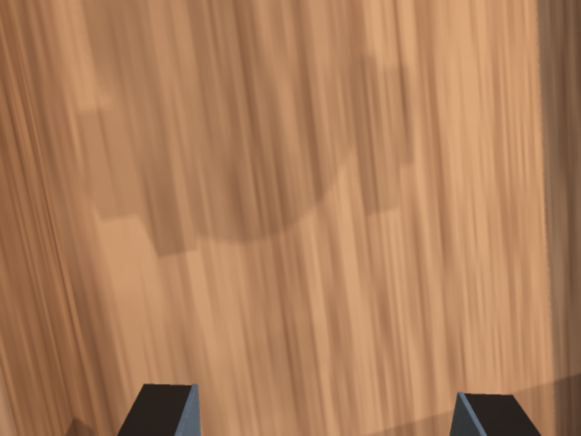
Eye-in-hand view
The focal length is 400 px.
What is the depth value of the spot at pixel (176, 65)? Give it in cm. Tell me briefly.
14.5 cm.
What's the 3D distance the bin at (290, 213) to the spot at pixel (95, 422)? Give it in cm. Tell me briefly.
~10.6 cm
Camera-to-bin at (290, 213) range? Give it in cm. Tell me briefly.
Close to 16.1 cm.
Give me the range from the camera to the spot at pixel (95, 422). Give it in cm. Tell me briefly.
I'd estimate 14.6 cm.
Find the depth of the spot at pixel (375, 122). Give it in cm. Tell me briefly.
Estimated at 16.5 cm.
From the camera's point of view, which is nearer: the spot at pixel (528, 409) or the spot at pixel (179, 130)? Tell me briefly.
Going with the spot at pixel (179, 130).
